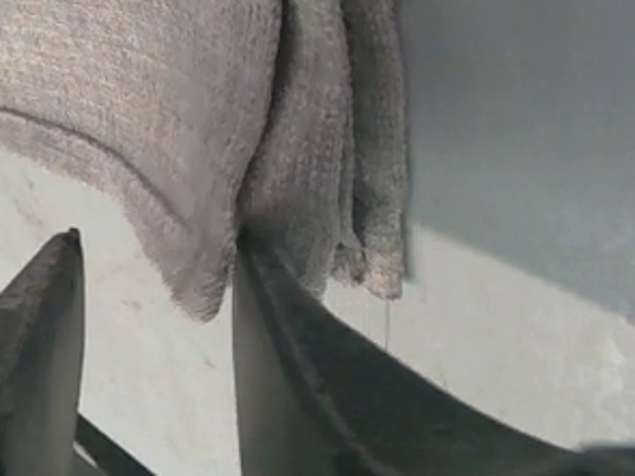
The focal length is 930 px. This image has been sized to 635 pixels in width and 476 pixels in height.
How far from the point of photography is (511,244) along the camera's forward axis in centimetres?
13.6

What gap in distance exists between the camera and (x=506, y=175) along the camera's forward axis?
127 mm

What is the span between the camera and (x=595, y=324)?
135 millimetres

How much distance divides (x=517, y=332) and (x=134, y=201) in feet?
0.243

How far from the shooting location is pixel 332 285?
0.557 feet

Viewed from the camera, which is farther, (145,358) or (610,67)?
(145,358)

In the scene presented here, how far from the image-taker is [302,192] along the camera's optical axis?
137 millimetres

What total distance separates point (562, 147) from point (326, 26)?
1.28 inches

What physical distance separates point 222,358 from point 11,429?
148 mm

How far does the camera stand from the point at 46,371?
0.306 feet

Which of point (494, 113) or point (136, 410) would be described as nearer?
point (494, 113)

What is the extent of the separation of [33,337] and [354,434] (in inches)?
1.57

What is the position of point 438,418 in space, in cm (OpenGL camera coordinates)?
(1.0, -1.5, -8.3)

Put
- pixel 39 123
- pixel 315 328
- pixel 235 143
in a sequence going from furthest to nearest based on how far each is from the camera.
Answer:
pixel 39 123, pixel 235 143, pixel 315 328

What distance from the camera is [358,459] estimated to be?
0.219ft

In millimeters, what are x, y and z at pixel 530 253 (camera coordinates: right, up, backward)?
(28, -2, -134)

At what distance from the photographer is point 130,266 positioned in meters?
0.224

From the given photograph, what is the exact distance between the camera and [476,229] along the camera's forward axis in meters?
0.137

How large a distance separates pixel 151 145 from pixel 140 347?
10.1 cm

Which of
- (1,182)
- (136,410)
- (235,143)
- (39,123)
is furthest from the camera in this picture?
(136,410)

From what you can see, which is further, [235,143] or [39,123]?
[39,123]

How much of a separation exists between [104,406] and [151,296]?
3.66 inches

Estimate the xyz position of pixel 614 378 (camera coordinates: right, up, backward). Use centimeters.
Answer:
(4.0, -1.9, -14.0)
